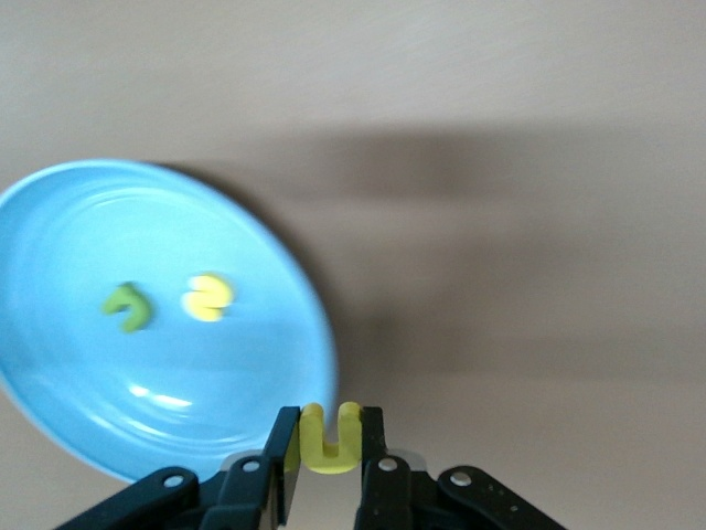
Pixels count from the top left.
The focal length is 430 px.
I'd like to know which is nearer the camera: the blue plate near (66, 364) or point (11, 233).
Point (11, 233) is the nearer one.
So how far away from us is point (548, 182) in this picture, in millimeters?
Roughly 190 millimeters from the viewpoint.
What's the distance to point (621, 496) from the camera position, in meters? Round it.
It's 0.25 meters away.
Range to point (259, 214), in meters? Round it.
I'd say 0.21 meters.
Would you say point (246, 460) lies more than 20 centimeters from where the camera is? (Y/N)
N
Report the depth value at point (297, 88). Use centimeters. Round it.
It's about 19 centimeters away.
